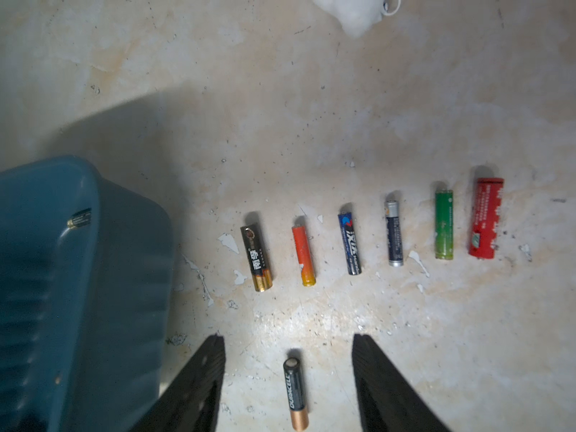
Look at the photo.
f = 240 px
How deep is the lone black-and-copper battery at (295, 393) relative to the fingertips, in the gripper's pointing direction?
[A] 4.7 centimetres
[B] 2.2 centimetres
A
How much do the fingers need to go left or right to get in line with the lone black-and-copper battery at (295, 393)? Report lengths in centimetres.
right by 0.9 centimetres
How far should the fingers shift up or down, in the wrist frame, to be in line with the lone black-and-copper battery at (295, 393)?
[A] up by 11.2 centimetres
[B] down by 11.2 centimetres
B
